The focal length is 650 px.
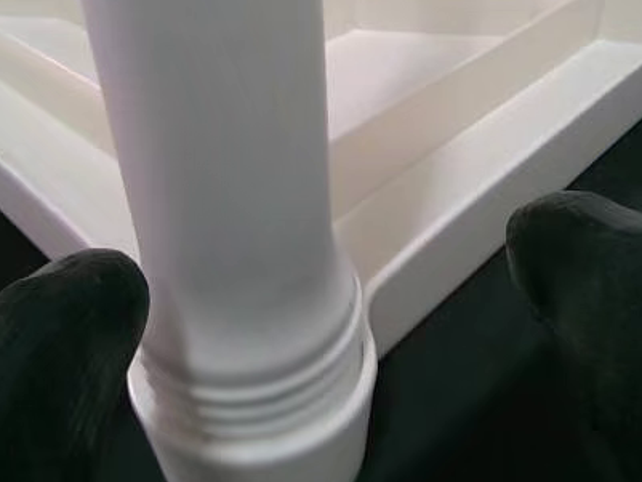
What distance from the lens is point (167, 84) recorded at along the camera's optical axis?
0.257 feet

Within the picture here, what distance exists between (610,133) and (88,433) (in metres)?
0.177

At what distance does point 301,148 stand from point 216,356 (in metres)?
0.036

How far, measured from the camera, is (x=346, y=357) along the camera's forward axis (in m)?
0.111

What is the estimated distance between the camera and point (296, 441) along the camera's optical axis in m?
0.106

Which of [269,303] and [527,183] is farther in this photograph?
[527,183]

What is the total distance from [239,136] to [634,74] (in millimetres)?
159

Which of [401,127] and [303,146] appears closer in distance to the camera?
[303,146]

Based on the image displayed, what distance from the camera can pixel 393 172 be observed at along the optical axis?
0.611 ft

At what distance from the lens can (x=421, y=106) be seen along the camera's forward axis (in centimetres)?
19.1

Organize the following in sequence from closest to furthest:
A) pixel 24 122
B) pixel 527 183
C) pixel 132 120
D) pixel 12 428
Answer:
pixel 12 428 < pixel 132 120 < pixel 527 183 < pixel 24 122

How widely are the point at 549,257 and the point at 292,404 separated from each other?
0.148ft

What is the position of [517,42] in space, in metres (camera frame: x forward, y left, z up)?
(0.219, -0.066, 0.067)

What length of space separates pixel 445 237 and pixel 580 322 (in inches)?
2.34

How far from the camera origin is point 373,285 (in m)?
0.127

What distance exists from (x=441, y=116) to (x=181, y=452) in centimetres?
13.2

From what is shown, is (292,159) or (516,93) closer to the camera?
(292,159)

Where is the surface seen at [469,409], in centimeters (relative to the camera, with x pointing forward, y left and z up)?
(14.0, -3.1, -3.5)

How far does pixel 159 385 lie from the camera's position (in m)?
0.108

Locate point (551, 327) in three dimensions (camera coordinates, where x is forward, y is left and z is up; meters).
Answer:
(0.100, -0.034, -0.013)

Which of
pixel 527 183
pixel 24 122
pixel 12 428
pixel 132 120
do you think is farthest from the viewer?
pixel 24 122

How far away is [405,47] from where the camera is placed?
27.8 centimetres

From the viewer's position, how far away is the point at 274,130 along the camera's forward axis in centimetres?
8.5
